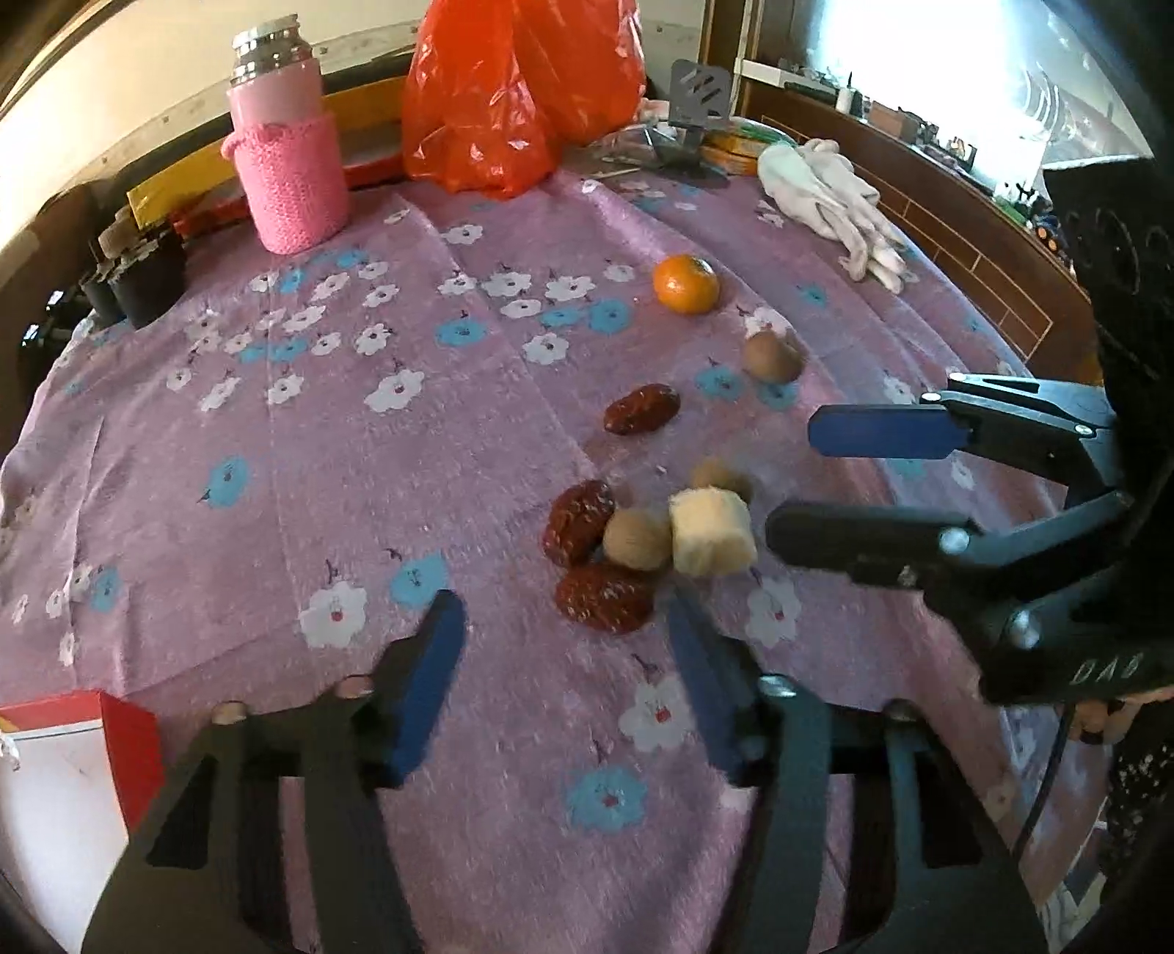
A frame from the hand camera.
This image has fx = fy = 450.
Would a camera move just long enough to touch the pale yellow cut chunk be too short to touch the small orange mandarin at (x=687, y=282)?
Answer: yes
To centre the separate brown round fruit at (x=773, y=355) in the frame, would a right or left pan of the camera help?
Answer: right
